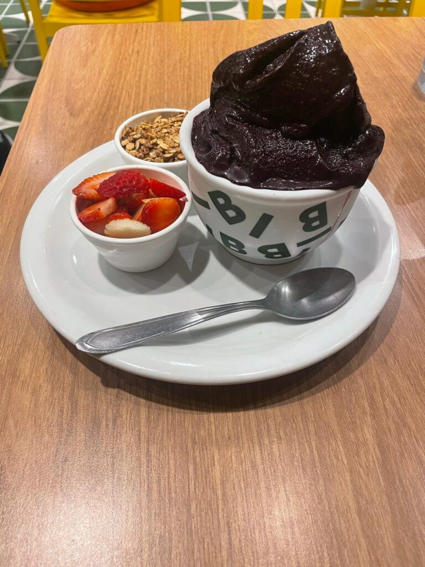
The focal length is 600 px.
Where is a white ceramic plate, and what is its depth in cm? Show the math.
Pixel: (196, 286)
Edges: (23, 272), (383, 306)
Apparent span = √((383 - 23)² + (306 - 272)²) = 362 px
Actual span ≈ 22.7 cm
Depth = focal length × actual span / apparent span = 600 × 22.7 / 362 = 37.6 cm
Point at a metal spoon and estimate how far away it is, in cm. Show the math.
Pixel: (280, 302)
Edges: (78, 347), (354, 281)
Apparent span = √((354 - 78)² + (347 - 281)²) = 284 px
Actual span ≈ 17.1 cm
Depth = focal length × actual span / apparent span = 600 × 17.1 / 284 = 36.1 cm
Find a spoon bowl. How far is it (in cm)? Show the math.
Pixel: (310, 293)
Edges: (264, 306), (354, 281)
Apparent span = √((354 - 264)² + (306 - 281)²) = 93 px
Actual span ≈ 5.8 cm
Depth = focal length × actual span / apparent span = 600 × 5.8 / 93 = 37.4 cm
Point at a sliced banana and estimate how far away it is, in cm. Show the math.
Pixel: (126, 228)
Edges: (104, 228), (150, 229)
Apparent span = √((150 - 104)² + (229 - 228)²) = 46 px
Actual span ≈ 2.8 cm
Depth = focal length × actual span / apparent span = 600 × 2.8 / 46 = 36.5 cm
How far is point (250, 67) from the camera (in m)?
0.330
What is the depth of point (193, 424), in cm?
33.4
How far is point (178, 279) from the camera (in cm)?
39.0
